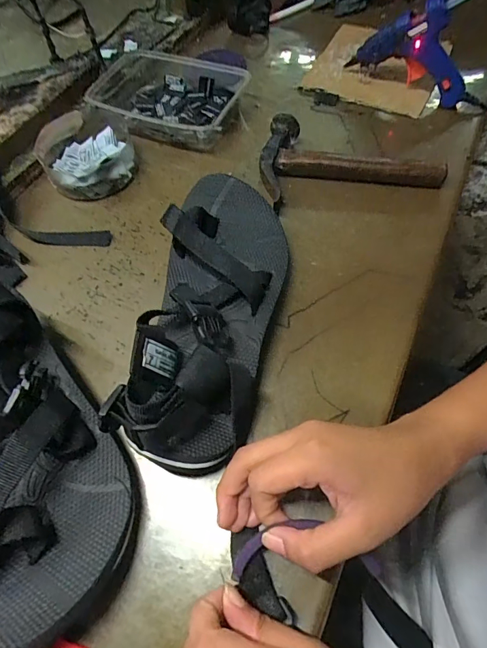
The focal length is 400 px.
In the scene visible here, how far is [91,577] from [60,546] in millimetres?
31

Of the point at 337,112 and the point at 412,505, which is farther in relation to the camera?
the point at 337,112

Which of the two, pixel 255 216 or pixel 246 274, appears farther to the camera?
pixel 255 216

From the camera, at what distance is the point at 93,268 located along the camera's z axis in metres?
0.38

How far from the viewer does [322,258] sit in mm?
372

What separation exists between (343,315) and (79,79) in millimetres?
426

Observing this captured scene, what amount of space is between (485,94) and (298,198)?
350 mm

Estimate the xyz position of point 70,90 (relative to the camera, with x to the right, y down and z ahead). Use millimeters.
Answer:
(-206, -278, 471)

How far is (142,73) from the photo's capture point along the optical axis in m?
0.52

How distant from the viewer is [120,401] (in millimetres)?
241

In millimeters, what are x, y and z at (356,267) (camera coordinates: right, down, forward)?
(103, -52, 363)

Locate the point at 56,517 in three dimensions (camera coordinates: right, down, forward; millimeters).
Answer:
(-117, 122, 249)

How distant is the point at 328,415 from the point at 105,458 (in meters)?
0.16

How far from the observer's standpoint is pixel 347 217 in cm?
39.2

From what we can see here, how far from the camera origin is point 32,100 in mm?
459

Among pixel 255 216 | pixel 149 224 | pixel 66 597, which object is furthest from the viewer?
pixel 149 224

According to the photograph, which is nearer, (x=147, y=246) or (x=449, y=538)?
(x=449, y=538)

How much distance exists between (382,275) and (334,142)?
19.8 cm

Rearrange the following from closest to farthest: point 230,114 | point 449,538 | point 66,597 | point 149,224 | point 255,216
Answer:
point 66,597 < point 449,538 < point 255,216 < point 149,224 < point 230,114

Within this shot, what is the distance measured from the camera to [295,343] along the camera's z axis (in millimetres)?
330

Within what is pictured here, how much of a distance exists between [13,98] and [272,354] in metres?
0.43

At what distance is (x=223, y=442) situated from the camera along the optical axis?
264 millimetres

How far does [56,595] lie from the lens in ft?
0.71
